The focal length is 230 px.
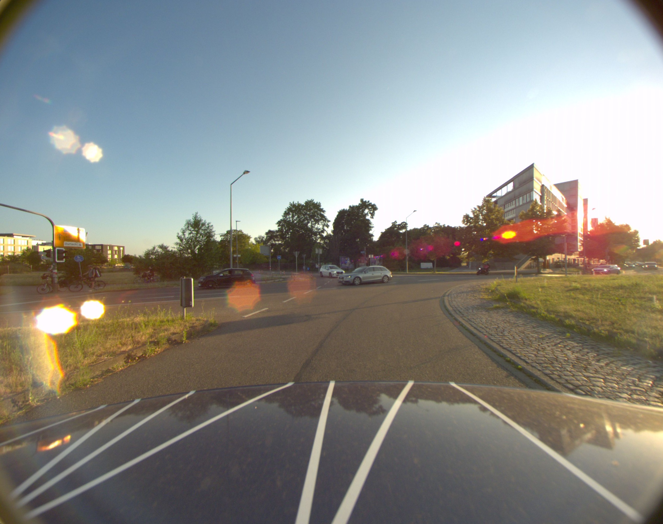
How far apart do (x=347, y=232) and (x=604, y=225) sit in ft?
187

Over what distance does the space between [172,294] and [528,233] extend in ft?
167

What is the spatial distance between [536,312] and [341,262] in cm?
4389

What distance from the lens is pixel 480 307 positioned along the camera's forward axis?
7781mm

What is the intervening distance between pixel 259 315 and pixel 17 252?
116587 millimetres

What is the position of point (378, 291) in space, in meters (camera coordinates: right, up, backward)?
(2.75, -1.57, -13.89)

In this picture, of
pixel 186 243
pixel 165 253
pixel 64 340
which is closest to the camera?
pixel 64 340

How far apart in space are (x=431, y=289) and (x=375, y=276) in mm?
4677

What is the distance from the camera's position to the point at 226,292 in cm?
1521

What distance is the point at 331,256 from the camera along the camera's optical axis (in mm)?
51425

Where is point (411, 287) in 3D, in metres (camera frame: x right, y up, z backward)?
(5.15, -1.52, -15.17)

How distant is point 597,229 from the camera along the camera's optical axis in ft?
174

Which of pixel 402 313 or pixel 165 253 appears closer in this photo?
pixel 402 313

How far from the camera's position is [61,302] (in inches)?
493

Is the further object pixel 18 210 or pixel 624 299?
pixel 18 210

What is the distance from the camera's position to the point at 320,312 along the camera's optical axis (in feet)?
26.4

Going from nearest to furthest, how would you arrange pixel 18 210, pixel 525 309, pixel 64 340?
pixel 64 340 < pixel 525 309 < pixel 18 210

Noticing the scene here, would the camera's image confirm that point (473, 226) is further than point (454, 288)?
Yes

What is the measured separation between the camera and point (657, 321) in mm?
5130

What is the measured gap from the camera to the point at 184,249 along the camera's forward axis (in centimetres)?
2628

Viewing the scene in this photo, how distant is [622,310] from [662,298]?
3.27 meters

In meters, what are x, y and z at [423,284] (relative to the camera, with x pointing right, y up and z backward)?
(6.68, -1.48, -17.20)

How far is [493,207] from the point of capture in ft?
135
